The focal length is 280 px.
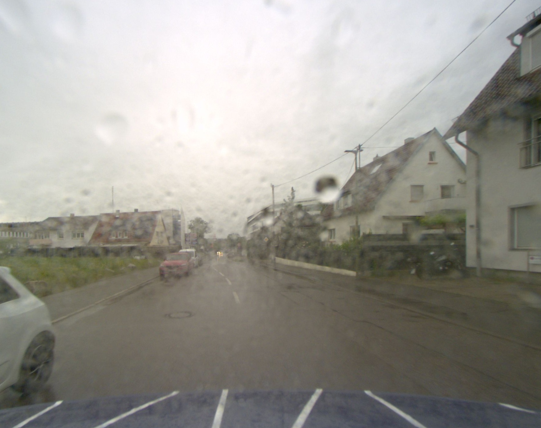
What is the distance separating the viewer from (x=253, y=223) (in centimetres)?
5851

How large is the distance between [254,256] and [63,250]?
33.7 meters

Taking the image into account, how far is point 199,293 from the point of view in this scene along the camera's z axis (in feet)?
33.5

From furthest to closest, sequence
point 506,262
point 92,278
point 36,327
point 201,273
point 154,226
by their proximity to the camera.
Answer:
point 154,226
point 201,273
point 92,278
point 506,262
point 36,327

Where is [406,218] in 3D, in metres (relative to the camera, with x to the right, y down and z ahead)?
(9.27, 0.50, 21.63)

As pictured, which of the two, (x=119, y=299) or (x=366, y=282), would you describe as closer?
(x=119, y=299)

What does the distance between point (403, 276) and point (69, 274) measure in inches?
632

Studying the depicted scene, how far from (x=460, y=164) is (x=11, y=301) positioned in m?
26.2

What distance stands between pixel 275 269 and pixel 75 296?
52.7 ft

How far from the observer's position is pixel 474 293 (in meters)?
9.06

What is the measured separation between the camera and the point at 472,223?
42.7ft

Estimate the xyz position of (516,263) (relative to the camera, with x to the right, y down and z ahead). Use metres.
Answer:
(8.46, 1.88, 11.21)

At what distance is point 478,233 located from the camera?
41.2 feet

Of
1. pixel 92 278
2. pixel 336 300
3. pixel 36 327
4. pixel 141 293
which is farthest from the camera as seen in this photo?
pixel 92 278

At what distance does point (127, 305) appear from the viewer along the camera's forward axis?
26.1 feet

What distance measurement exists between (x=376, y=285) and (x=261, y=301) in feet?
17.3

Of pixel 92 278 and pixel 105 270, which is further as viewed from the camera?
pixel 105 270

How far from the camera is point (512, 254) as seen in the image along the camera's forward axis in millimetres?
11380

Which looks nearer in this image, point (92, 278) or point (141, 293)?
point (141, 293)

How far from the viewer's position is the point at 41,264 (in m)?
19.5

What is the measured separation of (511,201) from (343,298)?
7.27m

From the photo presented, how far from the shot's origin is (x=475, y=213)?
1295cm

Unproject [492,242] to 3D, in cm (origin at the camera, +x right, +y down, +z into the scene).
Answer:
(827, 122, 1213)
